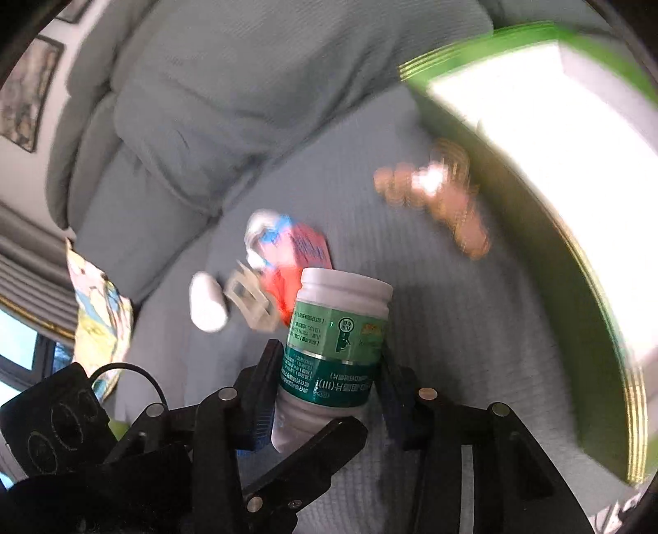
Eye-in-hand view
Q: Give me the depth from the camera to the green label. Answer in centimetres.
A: 9.4cm.
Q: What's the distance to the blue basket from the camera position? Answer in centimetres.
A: Not in the image.
